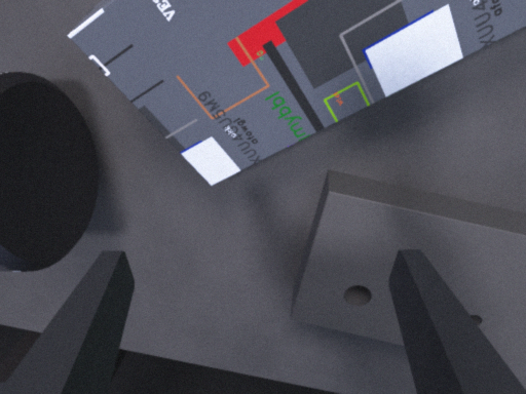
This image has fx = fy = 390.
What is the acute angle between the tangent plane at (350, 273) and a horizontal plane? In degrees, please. 0
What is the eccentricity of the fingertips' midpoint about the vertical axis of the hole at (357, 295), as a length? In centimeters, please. 9.2
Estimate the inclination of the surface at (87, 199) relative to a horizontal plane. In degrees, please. 90
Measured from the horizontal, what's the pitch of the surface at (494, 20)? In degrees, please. 17
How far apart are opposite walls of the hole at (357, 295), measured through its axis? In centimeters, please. 1.4
